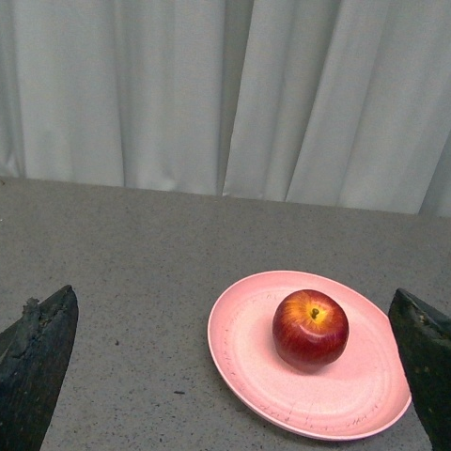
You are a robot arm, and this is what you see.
object width the apple at <310, 328> = 3 in
camera range to the apple at <310, 328> = 15 in
